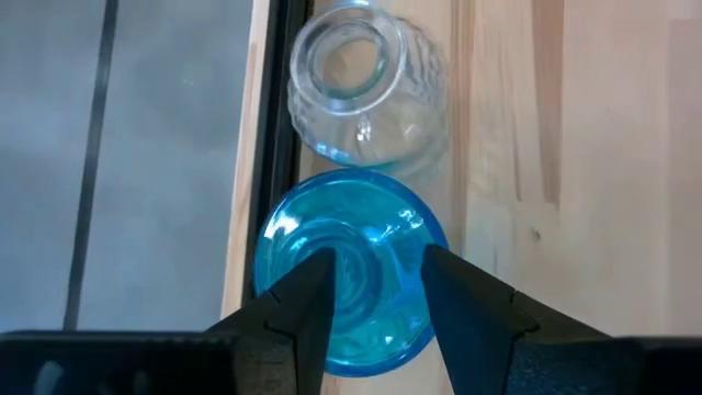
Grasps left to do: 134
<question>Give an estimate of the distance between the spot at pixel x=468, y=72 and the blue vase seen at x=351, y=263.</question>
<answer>Roughly 4.8 inches in a straight line.</answer>
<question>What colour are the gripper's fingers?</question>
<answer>The gripper's fingers are black.</answer>
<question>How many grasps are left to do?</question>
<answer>There are 134 grasps left to do.</answer>
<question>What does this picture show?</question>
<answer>A black gripper reaches toward a pair of glass vessels, one tinted and one clear, standing on a light wooden surface beside a grey tiled floor.</answer>
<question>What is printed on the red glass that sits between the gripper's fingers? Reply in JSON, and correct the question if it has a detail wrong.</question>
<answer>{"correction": "The glass between the gripper's fingers is blue, not red, and no print is visible on it."}</answer>
